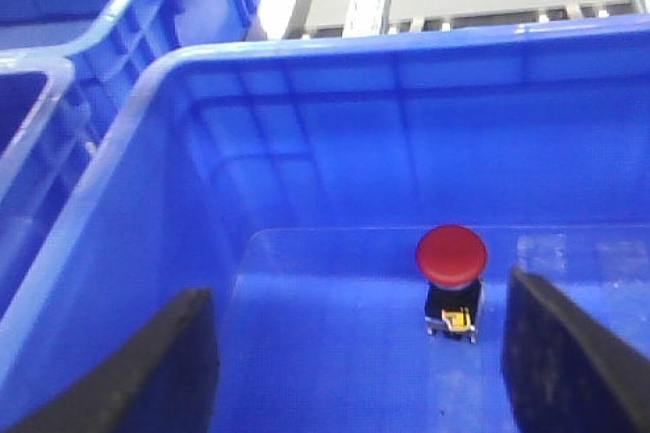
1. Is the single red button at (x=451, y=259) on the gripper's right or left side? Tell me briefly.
Right!
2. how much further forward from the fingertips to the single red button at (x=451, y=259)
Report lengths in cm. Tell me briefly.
21.1 cm.
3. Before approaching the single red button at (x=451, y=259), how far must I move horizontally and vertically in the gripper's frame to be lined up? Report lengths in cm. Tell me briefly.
Move the gripper 5.3 cm right and 10.8 cm down.
